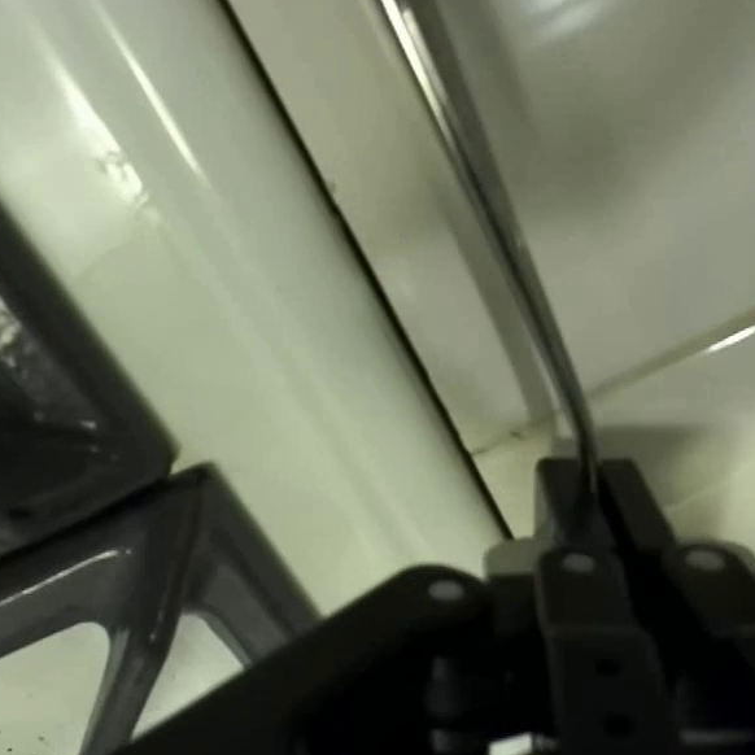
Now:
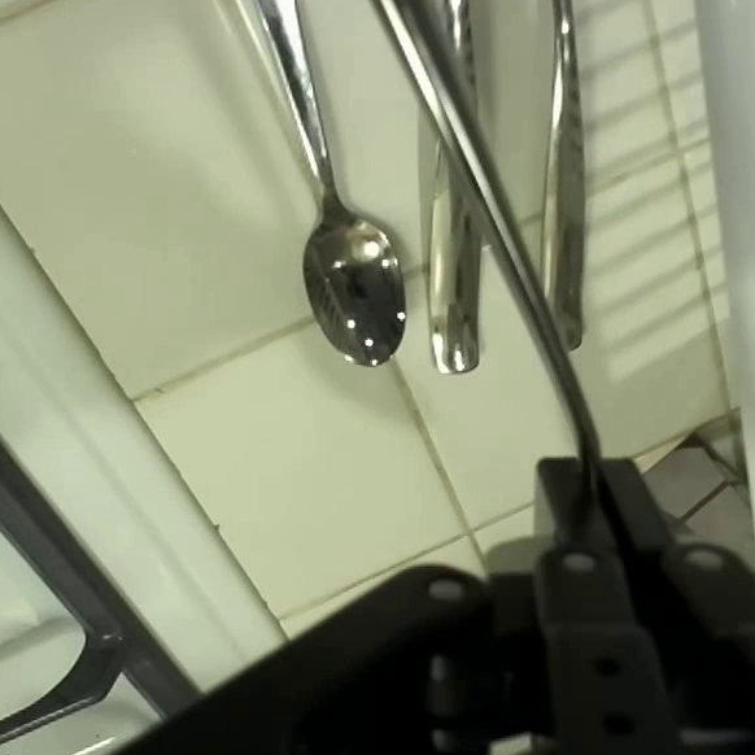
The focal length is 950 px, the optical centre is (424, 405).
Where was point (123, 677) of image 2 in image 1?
out of view
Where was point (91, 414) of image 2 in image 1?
[401, 479]
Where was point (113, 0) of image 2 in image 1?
out of view
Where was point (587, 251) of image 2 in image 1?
out of view
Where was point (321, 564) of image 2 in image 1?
hidden
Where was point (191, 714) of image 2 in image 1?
on the gripper
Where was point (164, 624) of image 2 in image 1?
out of view
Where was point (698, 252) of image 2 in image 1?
out of view
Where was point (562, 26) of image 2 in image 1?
out of view
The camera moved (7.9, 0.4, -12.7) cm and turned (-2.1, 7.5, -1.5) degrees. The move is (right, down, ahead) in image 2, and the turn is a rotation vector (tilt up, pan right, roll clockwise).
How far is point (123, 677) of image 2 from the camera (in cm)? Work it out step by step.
In image 1: out of view, so can't triangulate
Depth ≈ 37.3 cm
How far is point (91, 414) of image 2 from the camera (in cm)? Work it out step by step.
In image 1: (401, 479)
Lens distortion: small
Without the rotation = (401, 479) rotated by (2.1, -7.5, 1.5) degrees = (274, 442)
Parallax in x = 274 − 91 = 183 px
Pixels from centre = 274 − 424 = -150 px
Depth = (focal length × move right − pixels from centre × move ahead) ÷ parallax = (950 × 7.9 − (-150) × (-12.7)) ÷ 183 = (7505 − 1905) ÷ 183 = 5600 ÷ 183 = 30.6 cm
